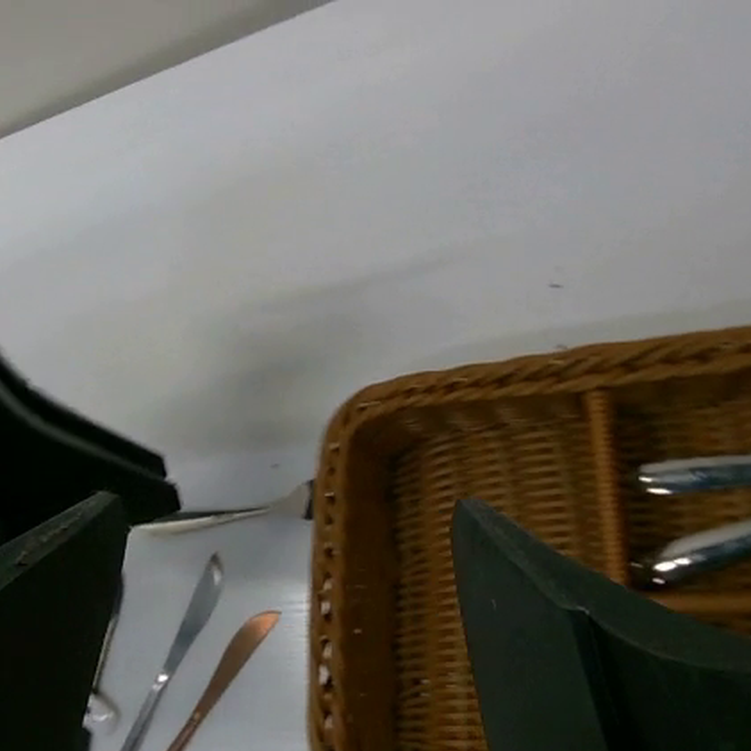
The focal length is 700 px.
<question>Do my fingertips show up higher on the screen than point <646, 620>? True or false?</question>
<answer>True.</answer>
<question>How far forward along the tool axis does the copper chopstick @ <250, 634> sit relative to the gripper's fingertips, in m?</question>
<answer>The forward offset of the copper chopstick @ <250, 634> from the gripper's fingertips along the gripper's axis is 0.082 metres.</answer>
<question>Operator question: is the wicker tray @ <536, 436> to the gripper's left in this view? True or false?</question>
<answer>False.</answer>
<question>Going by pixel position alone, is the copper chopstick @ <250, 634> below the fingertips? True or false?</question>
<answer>True.</answer>
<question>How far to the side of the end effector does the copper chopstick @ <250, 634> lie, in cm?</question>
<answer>The sideways correction needed to align the end effector with the copper chopstick @ <250, 634> is 2.9 centimetres to the left.</answer>
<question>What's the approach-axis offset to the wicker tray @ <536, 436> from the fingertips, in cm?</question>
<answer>Only counting the approach direction, the wicker tray @ <536, 436> is forward of the fingertip plane by 13.7 centimetres.</answer>
